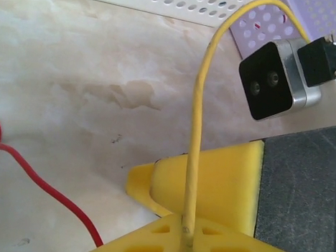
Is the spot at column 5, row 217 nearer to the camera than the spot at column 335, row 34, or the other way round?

The spot at column 5, row 217.

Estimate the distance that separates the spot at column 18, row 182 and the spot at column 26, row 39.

Around 99 mm.

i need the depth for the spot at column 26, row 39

Around 201 mm.

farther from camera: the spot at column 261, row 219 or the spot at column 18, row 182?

The spot at column 18, row 182.

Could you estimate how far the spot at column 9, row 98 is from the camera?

Around 179 mm.

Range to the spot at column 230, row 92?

Around 301 mm.

